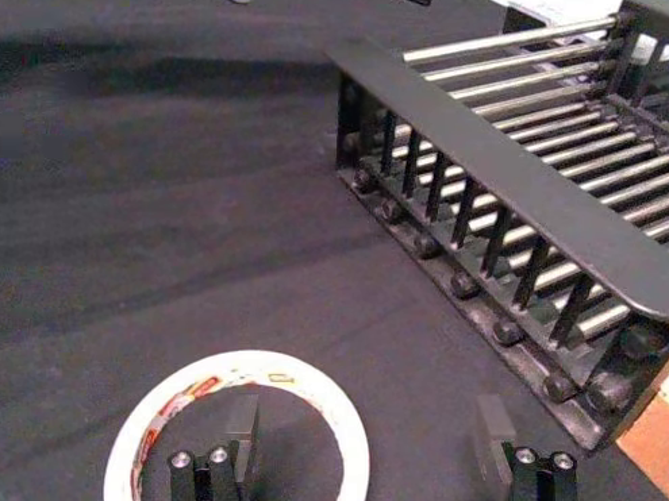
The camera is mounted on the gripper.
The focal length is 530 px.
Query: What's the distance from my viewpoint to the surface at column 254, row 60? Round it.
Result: 0.49 meters, roughly.
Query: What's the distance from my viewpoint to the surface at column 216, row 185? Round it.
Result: 0.34 meters, roughly.
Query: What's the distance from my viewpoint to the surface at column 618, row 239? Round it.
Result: 0.17 meters, roughly.
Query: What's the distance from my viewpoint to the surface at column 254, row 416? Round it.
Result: 0.17 meters, roughly.
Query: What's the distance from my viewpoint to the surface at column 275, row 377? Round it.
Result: 0.22 meters, roughly.
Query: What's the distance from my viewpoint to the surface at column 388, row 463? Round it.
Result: 0.20 meters, roughly.
